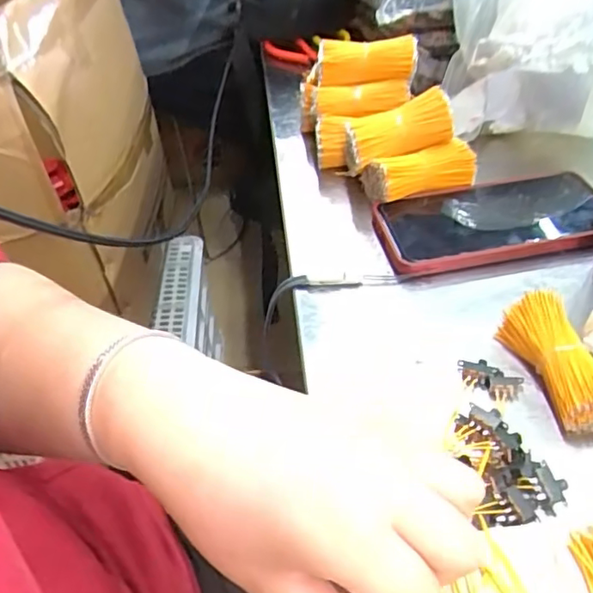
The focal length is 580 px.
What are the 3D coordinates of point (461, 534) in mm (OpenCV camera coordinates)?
(62, 90, 218)

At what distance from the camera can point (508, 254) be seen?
400 mm

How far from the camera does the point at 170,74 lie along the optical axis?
114.7 centimetres

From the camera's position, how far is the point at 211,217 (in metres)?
1.591

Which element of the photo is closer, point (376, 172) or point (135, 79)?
point (376, 172)

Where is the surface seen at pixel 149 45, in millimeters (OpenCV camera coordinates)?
(-286, -488, 1126)

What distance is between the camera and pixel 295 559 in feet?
0.648

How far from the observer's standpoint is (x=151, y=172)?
0.925 m

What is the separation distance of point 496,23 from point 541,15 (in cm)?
3.7

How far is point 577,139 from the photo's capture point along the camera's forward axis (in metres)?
0.510

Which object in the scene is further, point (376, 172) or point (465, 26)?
point (465, 26)

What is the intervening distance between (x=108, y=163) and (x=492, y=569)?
65.0cm

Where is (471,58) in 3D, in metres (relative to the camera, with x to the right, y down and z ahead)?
(0.145, -0.197, 0.479)

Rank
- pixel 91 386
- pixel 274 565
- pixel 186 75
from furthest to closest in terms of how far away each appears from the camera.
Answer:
pixel 186 75, pixel 91 386, pixel 274 565

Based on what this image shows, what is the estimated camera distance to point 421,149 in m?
0.449

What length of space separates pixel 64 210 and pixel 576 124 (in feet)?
1.801

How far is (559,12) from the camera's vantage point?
442 millimetres

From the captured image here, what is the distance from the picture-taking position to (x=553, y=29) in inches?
17.76

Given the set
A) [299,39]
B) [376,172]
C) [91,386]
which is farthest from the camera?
[299,39]

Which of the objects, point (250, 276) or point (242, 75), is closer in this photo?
point (242, 75)

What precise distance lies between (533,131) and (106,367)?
42.4cm

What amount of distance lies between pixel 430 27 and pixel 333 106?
0.153m

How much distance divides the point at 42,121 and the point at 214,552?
0.544m
